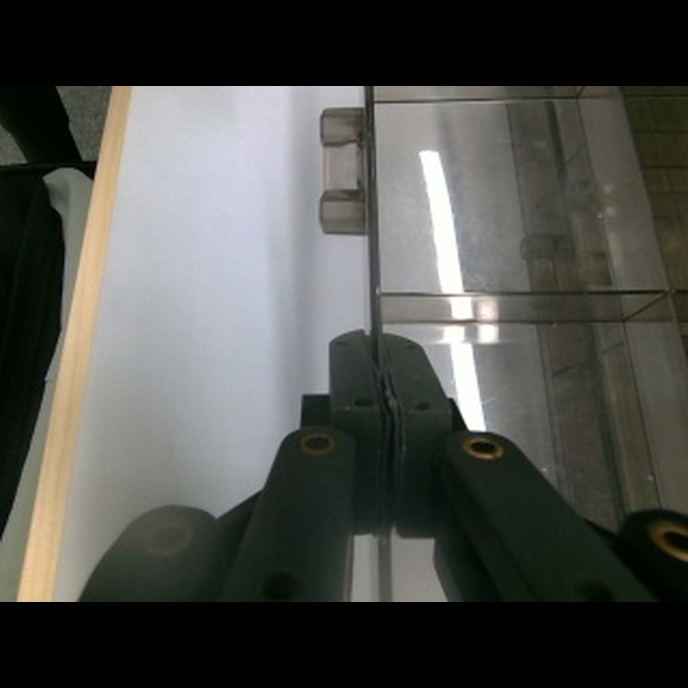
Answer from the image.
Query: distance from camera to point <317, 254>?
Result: Approx. 20.2 cm.
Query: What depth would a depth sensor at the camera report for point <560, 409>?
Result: Approx. 17.8 cm.
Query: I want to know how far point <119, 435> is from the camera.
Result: Approx. 17.8 cm.
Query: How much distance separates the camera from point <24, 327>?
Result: Approx. 27.9 cm.
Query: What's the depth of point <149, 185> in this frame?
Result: Approx. 21.1 cm.
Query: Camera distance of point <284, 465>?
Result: Approx. 6.6 cm.
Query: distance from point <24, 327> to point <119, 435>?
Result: Approx. 15.6 cm.
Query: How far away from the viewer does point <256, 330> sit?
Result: Approx. 19.1 cm.
